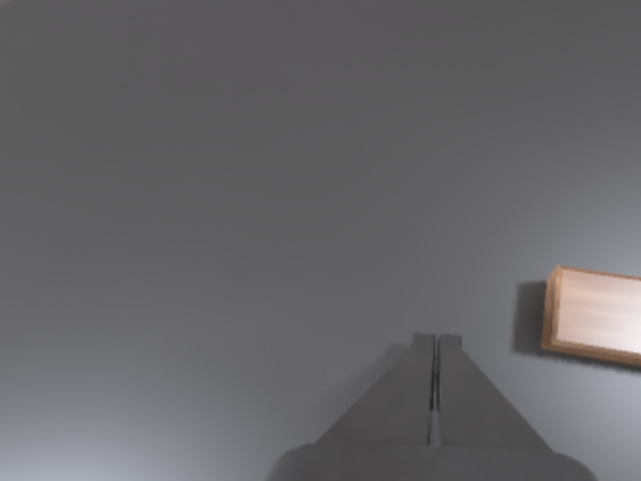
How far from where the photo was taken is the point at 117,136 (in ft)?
0.691

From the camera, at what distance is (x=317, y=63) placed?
19.3 cm

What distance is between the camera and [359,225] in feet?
0.549

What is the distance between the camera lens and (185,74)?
0.692 ft
